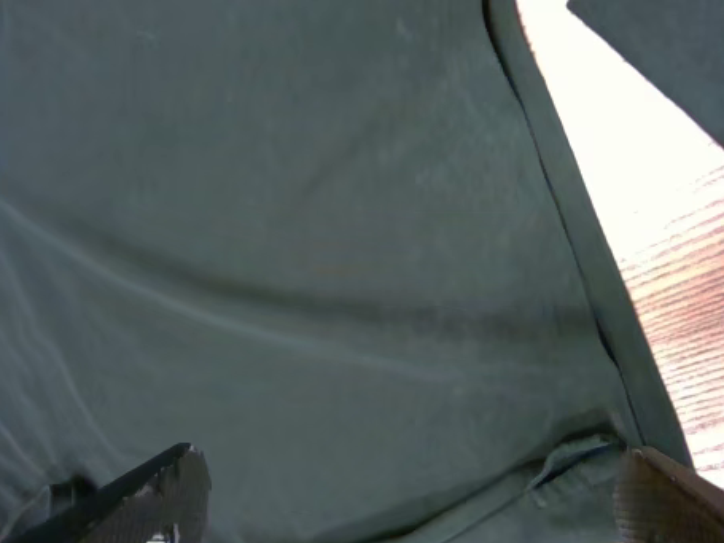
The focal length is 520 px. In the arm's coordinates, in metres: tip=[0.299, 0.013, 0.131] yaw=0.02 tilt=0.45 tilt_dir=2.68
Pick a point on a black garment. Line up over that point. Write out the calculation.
Black garment: at (276, 269)
Where the gripper would land: (542, 300)
Offset right in the image: about -0.142 m
Offset up in the image: about 0.000 m
Image right, in the arm's axes = (cos(yaw), sin(yaw)) = (cos(0.02), sin(0.02)) = (1.000, 0.020)
Image up, in the arm's axes = (-sin(yaw), cos(yaw)) = (-0.020, 1.000)
Move = offset right * image right + offset up * image up = -0.142 * (1.000, 0.020) + 0.000 * (-0.020, 1.000) = (-0.142, -0.003) m
Goal = tip + move = (0.299, 0.013) + (-0.142, -0.003) = (0.157, 0.010) m
Length of the move = sqrt((-0.142)^2 + (-0.003)^2) = 0.142 m
Lined up already (within 0.02 m)? 0.142 >= 0.02, so no
